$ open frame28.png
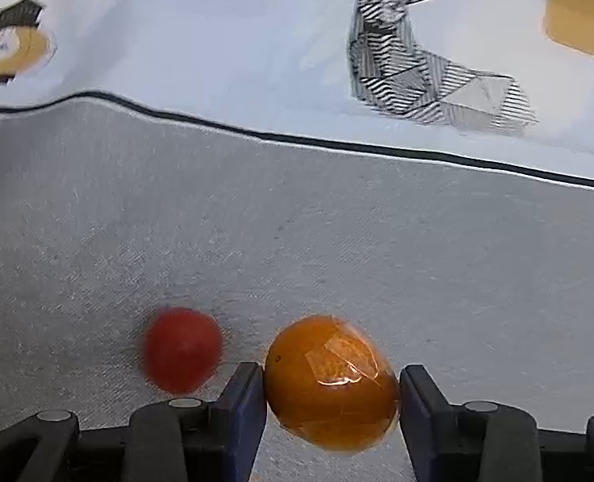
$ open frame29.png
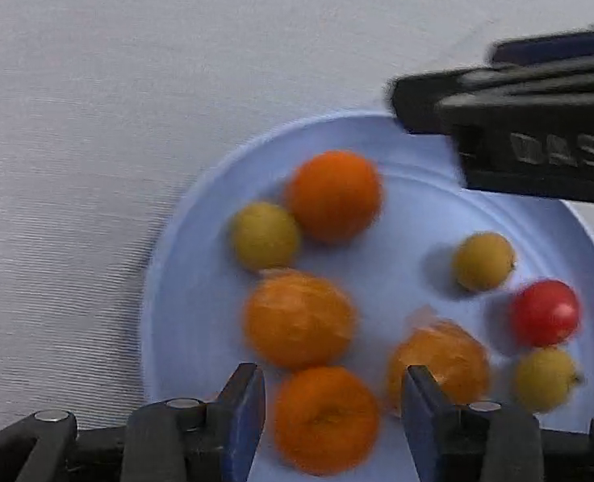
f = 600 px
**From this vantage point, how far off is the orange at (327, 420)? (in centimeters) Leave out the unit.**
19.1

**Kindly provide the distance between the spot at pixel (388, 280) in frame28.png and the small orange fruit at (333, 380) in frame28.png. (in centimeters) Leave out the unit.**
15.1

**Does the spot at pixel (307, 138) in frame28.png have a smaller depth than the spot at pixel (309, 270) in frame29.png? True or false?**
false

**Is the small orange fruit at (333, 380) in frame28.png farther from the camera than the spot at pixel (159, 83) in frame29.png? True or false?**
false

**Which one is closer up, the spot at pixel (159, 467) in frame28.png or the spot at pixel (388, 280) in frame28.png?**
spot at pixel (159, 467) in frame28.png

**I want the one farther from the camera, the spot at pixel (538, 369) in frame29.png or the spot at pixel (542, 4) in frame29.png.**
spot at pixel (542, 4) in frame29.png

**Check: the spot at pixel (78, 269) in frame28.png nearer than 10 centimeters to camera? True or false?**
false

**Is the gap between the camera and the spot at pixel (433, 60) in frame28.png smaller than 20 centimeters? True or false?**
false

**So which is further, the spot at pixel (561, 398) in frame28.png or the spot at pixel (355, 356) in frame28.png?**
spot at pixel (561, 398) in frame28.png

